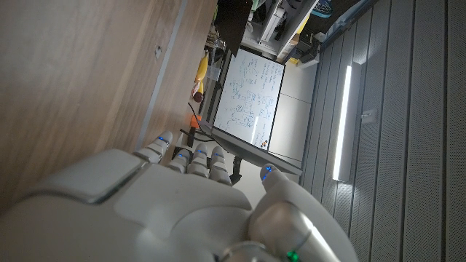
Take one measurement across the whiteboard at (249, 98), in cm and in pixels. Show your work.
Physical size: about 72.4 cm
Opposite edges: (222, 91), (276, 105)
Size in pixels = sqrt((276 - 222)^2 + (105 - 91)^2) = 56 px
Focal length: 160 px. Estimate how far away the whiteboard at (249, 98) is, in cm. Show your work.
Distance = focal length * physical size / size in pixels = 160 * 72.4 / 56 = 206.9 cm
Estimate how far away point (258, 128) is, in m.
2.075
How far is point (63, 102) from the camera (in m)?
0.101
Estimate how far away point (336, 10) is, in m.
1.932
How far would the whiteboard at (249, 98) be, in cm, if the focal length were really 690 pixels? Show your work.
Distance = focal length * physical size / size in pixels = 690 * 72.4 / 56 = 892.1 cm
